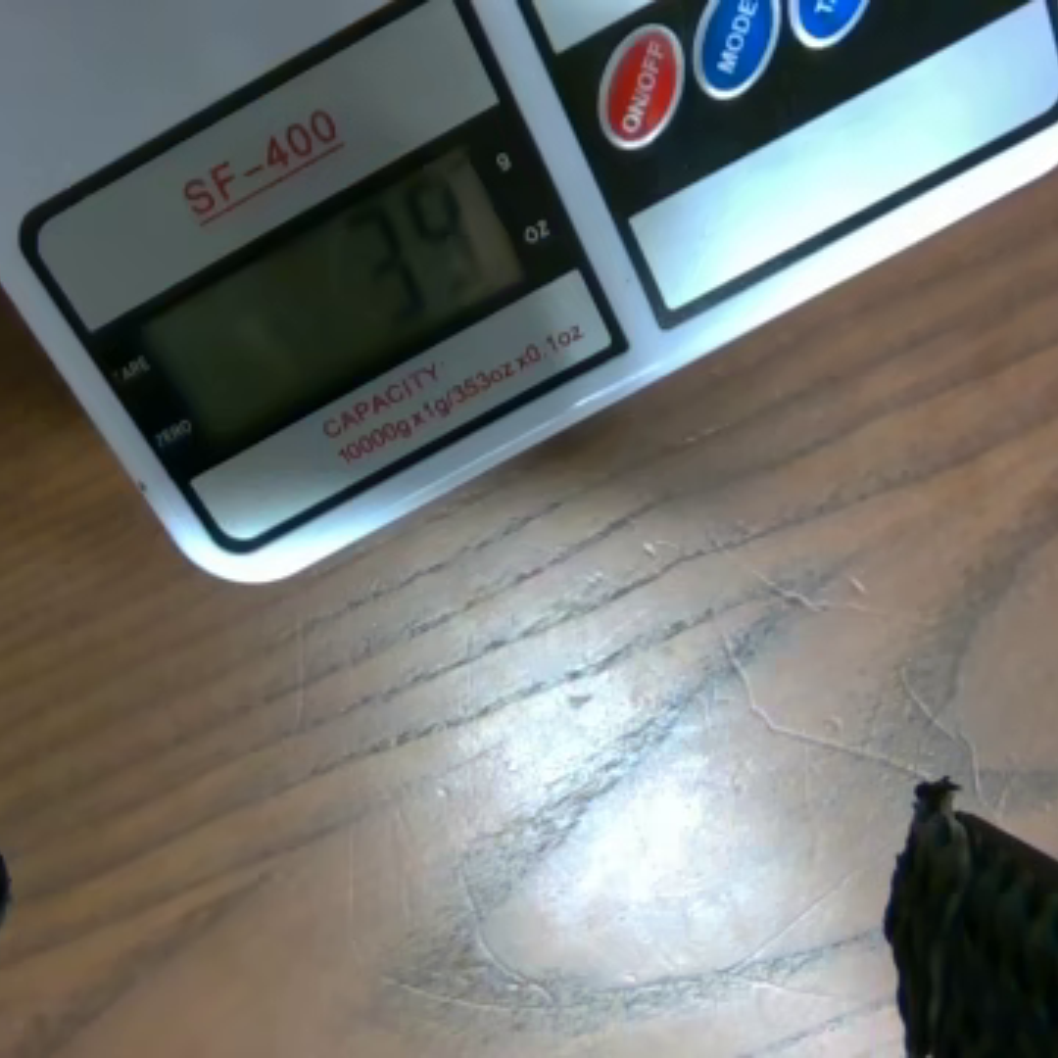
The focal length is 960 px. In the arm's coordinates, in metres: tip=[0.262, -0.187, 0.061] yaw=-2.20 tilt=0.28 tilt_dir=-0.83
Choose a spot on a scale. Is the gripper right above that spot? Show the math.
Scale: at (365, 224)
Going straight down, the gripper lands at: (423, 645)
Offset right in the image ≈ -0.009 m
Offset up in the image ≈ 0.067 m
Image right, in the arm's axes = (cos(yaw), sin(yaw)) = (cos(-2.20), sin(-2.20)) = (-0.589, -0.808)
Image up, in the arm's axes = (-sin(yaw), cos(yaw)) = (0.808, -0.589)
Move = offset right * image right + offset up * image up = -0.009 * (-0.589, -0.808) + 0.067 * (0.808, -0.589) = (0.059, -0.032) m
Target = tip + move = (0.262, -0.187) + (0.059, -0.032) = (0.321, -0.219) m
Length of the move = sqrt(0.059^2 + (-0.032)^2) = 0.067 m
Lined up (within 0.02 m)? 0.067 >= 0.02, so no
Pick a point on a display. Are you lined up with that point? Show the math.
Display: at (274, 339)
Going straight down, the gripper lands at: (423, 645)
Offset right in the image ≈ -0.023 m
Offset up in the image ≈ 0.052 m
Image right, in the arm's axes = (cos(yaw), sin(yaw)) = (cos(-2.20), sin(-2.20)) = (-0.589, -0.808)
Image up, in the arm's axes = (-sin(yaw), cos(yaw)) = (0.808, -0.589)
Move = offset right * image right + offset up * image up = -0.023 * (-0.589, -0.808) + 0.052 * (0.808, -0.589) = (0.056, -0.012) m
Target = tip + move = (0.262, -0.187) + (0.056, -0.012) = (0.318, -0.199) m
Length of the move = sqrt(0.056^2 + (-0.012)^2) = 0.057 m
Lined up (within 0.02 m)? 0.057 >= 0.02, so no
